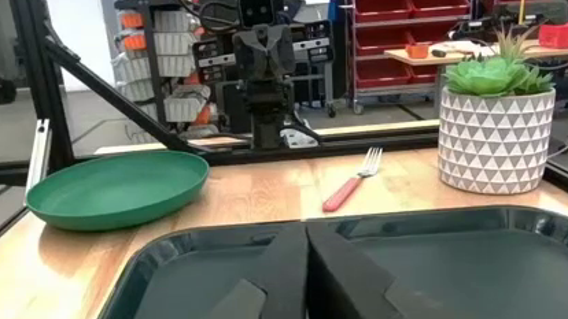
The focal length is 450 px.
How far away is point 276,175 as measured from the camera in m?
0.70

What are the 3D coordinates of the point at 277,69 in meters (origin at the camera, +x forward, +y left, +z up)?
(0.550, 0.008, 0.111)

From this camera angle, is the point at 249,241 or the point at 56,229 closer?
the point at 249,241

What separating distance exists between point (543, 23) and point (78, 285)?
313.6cm

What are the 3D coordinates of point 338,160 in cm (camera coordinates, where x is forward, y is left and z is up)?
(74.4, -8.8, -0.2)

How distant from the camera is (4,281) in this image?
44.5cm

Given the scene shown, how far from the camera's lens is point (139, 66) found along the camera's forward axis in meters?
2.78

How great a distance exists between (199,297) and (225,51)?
1.067 feet

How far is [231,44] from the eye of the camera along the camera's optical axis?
59.0 cm

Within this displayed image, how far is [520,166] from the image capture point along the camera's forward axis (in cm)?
55.5

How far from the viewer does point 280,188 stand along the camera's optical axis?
0.65 metres

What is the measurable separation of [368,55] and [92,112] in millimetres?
3001

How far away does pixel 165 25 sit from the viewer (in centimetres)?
277.0

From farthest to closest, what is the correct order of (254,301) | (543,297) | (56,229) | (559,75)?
(559,75), (56,229), (543,297), (254,301)

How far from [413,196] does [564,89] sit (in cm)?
352.7

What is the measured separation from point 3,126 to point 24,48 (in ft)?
12.84

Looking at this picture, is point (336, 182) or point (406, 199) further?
point (336, 182)

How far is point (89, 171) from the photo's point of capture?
0.70 meters

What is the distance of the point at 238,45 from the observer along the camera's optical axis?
55.4 cm

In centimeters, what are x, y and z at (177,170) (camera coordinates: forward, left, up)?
(70.1, 17.0, -1.7)

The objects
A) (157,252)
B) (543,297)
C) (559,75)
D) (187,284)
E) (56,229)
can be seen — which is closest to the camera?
(543,297)

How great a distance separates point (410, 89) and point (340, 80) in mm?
781

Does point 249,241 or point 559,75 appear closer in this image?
point 249,241
